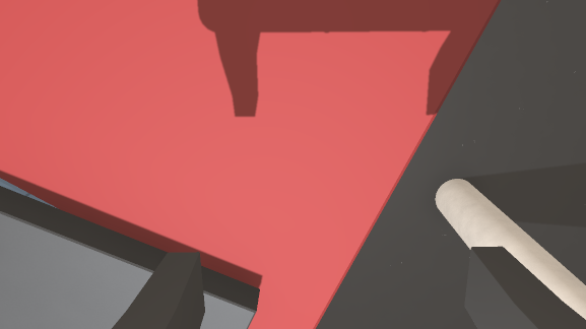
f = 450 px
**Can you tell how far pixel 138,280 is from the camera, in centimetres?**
21.3 cm

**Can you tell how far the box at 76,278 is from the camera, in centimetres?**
21.3 cm

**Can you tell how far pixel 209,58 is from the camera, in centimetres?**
20.7 cm

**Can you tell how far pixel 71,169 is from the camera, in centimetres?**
22.3 cm

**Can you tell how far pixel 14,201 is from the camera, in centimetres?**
21.6 cm

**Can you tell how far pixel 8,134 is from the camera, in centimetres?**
21.9 cm

